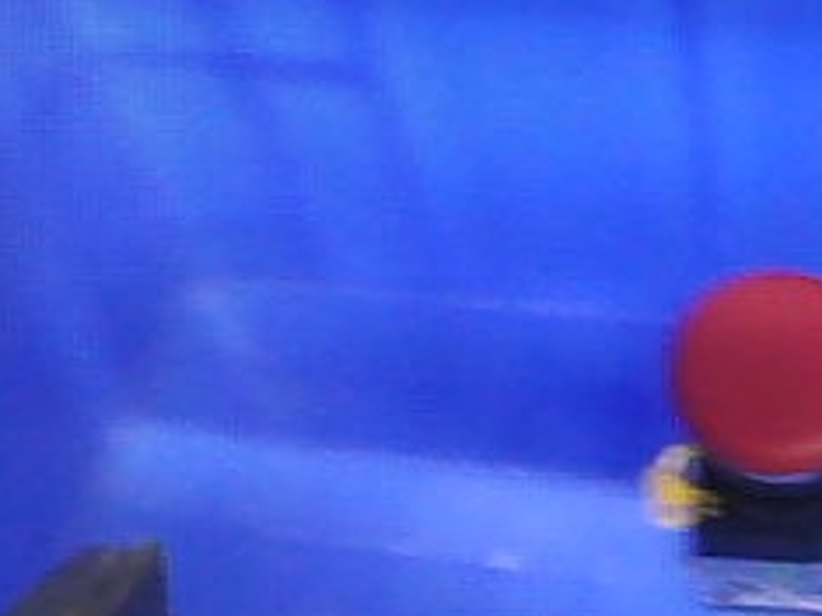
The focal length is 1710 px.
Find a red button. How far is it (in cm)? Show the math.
Position in the image: (781, 358)
Endpoints: (780, 271), (780, 474)
Size in the image = 474 − 271 = 203 px
Actual size ≈ 3.5 cm
Distance = focal length × actual size / size in the image = 1710 × 3.5 / 203 = 29.5 cm
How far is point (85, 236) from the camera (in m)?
0.353
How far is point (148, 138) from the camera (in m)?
0.354
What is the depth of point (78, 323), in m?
0.355
